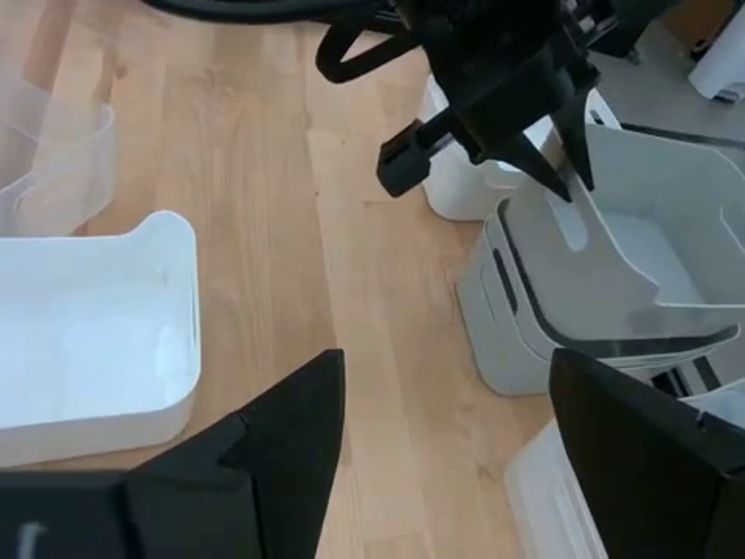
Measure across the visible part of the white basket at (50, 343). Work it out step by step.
Real span ≈ 13.6 cm
Edge pixels: (39, 239), (55, 459)
Span in the image = √((55 − 39)² + (459 − 239)²) = 221 px
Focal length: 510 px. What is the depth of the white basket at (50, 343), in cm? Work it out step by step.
Distance from the camera = focal length × real span ÷ span in the image = 510 × 13.6 ÷ 221 = 31.4 cm
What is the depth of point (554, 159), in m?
0.321
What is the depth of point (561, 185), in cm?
31.4
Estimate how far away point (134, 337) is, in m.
0.353
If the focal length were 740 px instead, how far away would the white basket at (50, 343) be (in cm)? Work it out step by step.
Distance from the camera = focal length × real span ÷ span in the image = 740 × 13.6 ÷ 221 = 45.5 cm
